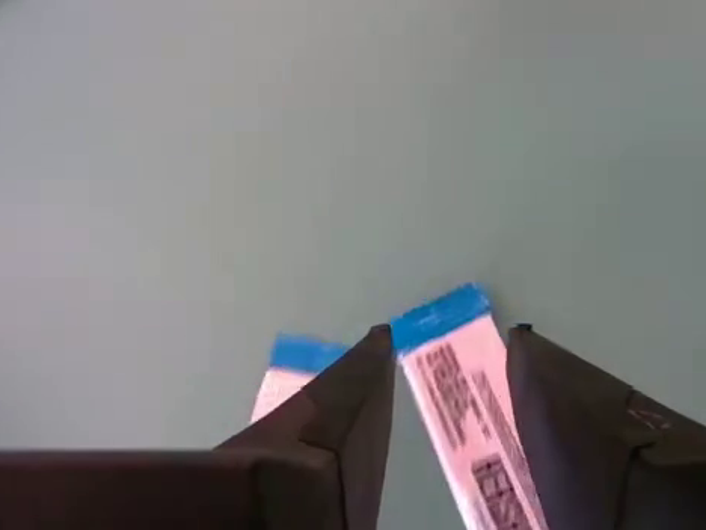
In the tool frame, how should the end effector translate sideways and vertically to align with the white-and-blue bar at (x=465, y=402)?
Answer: Right: 0.2 in, down: 1.0 in.
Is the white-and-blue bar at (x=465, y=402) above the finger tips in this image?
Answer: No.
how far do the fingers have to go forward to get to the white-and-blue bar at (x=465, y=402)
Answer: 0.7 in.
